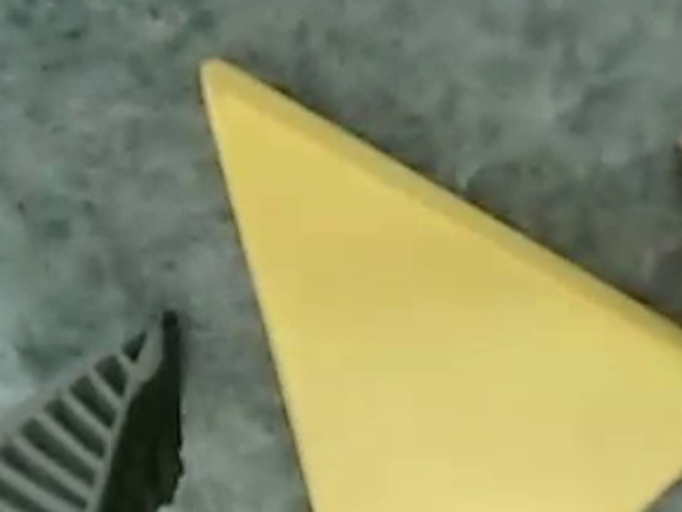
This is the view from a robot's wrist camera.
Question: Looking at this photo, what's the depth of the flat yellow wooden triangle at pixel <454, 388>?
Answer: about 121 millimeters

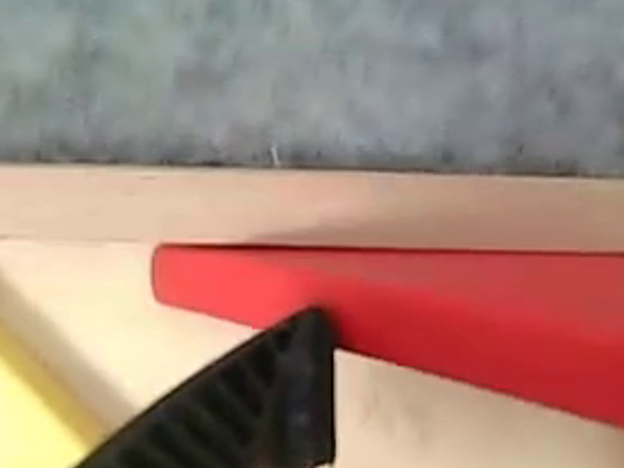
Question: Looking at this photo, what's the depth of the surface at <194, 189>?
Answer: about 143 millimeters

